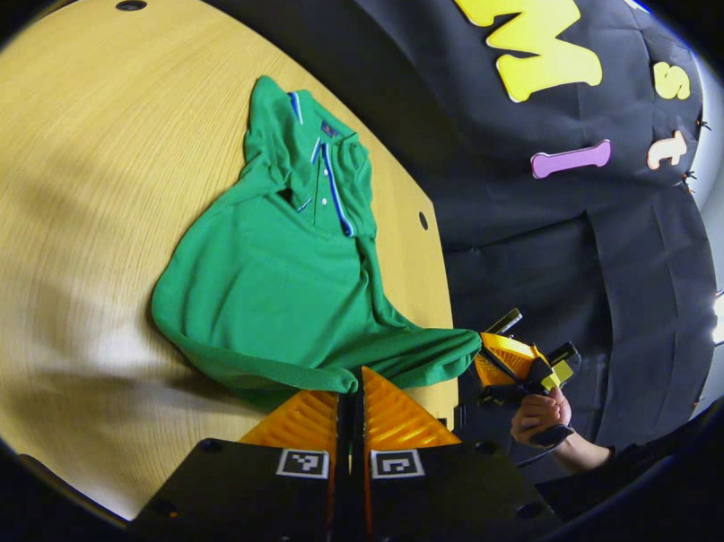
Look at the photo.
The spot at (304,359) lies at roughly 25 centimeters from the camera.
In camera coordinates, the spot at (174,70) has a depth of 18 centimeters.
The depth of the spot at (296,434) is 8 centimeters.
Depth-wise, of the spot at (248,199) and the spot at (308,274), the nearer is the spot at (248,199).
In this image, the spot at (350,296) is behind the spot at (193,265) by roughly 16 centimeters.
